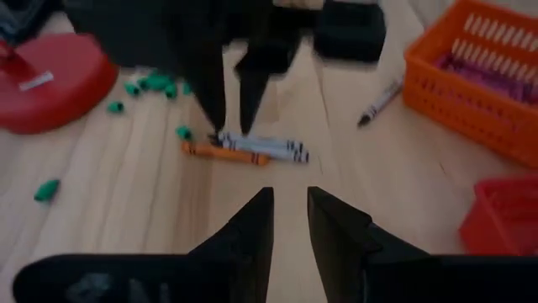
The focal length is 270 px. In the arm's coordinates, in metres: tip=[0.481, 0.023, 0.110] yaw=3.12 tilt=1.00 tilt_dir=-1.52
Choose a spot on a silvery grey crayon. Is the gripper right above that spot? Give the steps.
Silvery grey crayon: pixel (368, 114)
Spot straight below the gripper: (302, 269)
Offset right in the image ≈ 0.072 m
Offset up in the image ≈ 0.134 m
Image right, in the arm's axes = (cos(yaw), sin(yaw)) = (cos(3.12), sin(3.12)) = (-1.000, 0.022)
Image up, in the arm's axes = (-sin(yaw), cos(yaw)) = (-0.022, -1.000)
Move = offset right × image right + offset up × image up = 0.072 × (-1.000, 0.022) + 0.134 × (-0.022, -1.000) = (-0.075, -0.132) m
Goal = tip + move = (0.481, 0.023) + (-0.075, -0.132) = (0.406, -0.109) m
Distance to move = √((-0.075)² + (-0.132)²) = 0.152 m
Lined up (within 0.02 m)? 0.152 ≥ 0.02, so no
